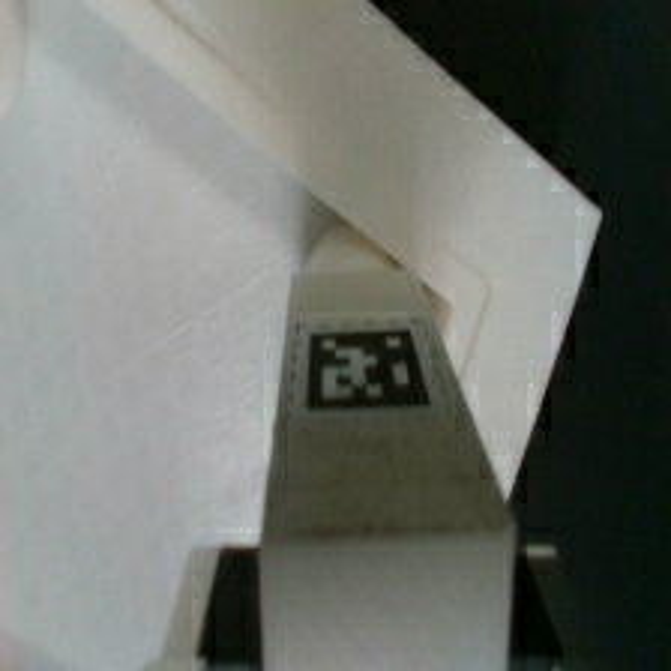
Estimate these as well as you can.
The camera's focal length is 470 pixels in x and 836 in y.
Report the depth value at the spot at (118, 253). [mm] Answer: 138 mm.
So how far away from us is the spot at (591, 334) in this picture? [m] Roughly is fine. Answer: 0.15 m.
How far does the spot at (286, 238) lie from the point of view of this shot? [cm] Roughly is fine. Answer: 14 cm.
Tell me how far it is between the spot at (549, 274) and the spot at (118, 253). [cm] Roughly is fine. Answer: 12 cm.
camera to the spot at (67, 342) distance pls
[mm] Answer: 143 mm.
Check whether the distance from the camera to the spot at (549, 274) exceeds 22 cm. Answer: No.
